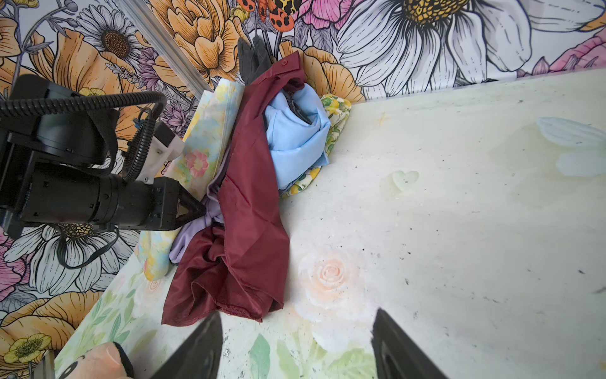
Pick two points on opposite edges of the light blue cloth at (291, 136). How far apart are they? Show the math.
Physical size ≈ 9.1 cm
Endpoints: (268, 142), (329, 128)
Size in pixels = √((329 − 268)² + (142 − 128)²) = 63 px
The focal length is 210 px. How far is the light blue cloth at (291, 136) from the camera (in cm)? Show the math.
Depth = focal length × physical size ÷ size in pixels = 210 × 9.1 ÷ 63 = 30.3 cm
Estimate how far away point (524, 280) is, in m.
0.186
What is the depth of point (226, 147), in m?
0.360
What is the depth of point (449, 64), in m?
0.341
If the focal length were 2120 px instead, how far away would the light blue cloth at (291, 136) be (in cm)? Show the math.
Depth = focal length × physical size ÷ size in pixels = 2120 × 9.1 ÷ 63 = 306.2 cm
